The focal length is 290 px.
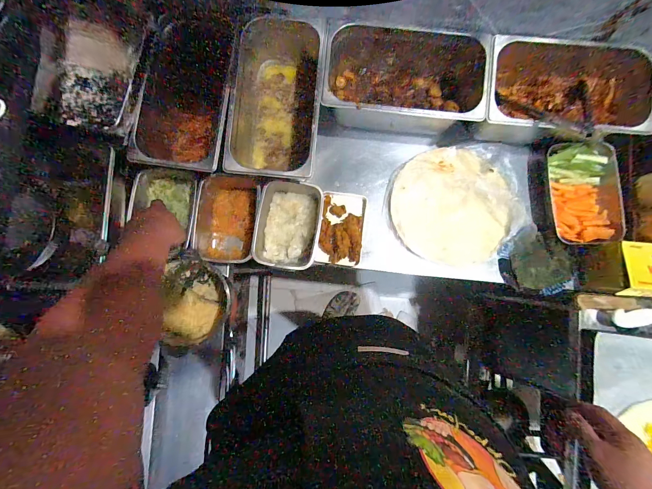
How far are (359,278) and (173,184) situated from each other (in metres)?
1.025

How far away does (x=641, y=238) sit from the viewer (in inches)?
25.77

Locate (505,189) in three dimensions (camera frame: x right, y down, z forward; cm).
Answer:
(40.9, -12.5, 65.8)

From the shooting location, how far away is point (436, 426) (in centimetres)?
25.0

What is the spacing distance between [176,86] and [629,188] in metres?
1.029

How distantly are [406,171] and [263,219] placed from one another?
34.8 cm

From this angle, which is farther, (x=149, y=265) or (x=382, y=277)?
(x=382, y=277)

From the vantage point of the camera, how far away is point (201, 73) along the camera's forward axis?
2.042ft

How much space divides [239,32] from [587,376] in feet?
3.365

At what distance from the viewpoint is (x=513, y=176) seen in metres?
0.674

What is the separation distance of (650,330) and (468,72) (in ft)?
2.247

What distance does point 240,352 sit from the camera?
1.175 meters

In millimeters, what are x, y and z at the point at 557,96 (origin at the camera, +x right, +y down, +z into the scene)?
(505, -322, 632)

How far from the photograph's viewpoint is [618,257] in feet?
1.882

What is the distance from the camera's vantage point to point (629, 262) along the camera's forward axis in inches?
22.00

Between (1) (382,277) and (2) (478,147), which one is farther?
(1) (382,277)

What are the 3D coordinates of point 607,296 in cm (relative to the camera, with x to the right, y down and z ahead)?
(59.6, 11.1, 61.3)

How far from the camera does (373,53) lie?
639 millimetres

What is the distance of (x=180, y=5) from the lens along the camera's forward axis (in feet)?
1.836

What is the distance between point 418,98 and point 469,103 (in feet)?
0.367
